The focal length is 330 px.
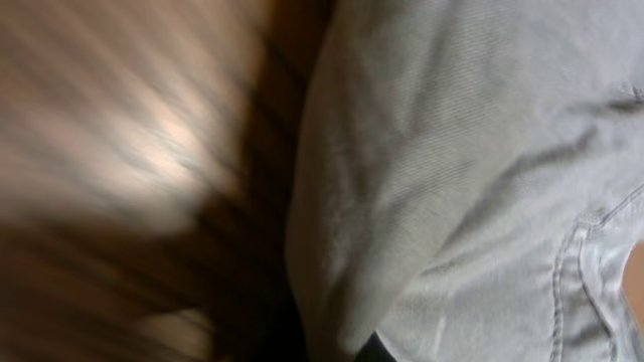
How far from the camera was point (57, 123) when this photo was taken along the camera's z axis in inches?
2.24

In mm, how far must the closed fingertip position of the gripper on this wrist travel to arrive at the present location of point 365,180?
37

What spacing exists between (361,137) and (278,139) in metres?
0.025

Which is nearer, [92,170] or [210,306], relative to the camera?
[92,170]

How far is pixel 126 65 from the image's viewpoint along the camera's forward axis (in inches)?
2.41

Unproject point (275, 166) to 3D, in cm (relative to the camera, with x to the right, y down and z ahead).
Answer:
(-1.2, -0.4, 8.5)

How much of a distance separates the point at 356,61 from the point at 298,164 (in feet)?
0.105

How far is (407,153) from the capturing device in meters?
0.107

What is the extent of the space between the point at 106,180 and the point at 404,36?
0.085m

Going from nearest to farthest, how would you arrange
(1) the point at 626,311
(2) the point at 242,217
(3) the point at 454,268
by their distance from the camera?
(2) the point at 242,217 → (3) the point at 454,268 → (1) the point at 626,311

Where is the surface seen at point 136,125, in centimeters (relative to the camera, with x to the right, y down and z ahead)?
(-3.7, -1.1, 6.4)

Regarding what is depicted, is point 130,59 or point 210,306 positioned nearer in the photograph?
point 130,59

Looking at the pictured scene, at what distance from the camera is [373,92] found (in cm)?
9.4

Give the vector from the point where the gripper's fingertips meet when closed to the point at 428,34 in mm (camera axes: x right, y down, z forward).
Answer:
(33, -79, 5)

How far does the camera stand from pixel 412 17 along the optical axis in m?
0.094

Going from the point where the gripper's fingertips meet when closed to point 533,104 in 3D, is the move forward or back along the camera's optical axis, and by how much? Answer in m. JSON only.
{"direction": "forward", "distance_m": 0.048}

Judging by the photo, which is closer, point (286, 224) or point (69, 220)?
point (69, 220)

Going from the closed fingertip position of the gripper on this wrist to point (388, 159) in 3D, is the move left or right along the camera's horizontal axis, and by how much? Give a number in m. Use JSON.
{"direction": "right", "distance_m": 0.022}

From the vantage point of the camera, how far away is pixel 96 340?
0.068 metres

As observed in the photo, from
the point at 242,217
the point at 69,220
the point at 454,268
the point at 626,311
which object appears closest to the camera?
the point at 69,220

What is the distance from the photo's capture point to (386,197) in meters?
0.103

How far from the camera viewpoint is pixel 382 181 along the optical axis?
102mm

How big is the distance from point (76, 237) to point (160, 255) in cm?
1.6

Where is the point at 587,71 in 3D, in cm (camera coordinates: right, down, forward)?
(12.9, -5.4, 15.8)

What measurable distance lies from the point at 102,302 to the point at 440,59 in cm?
11.3

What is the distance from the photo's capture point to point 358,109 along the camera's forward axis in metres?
0.092
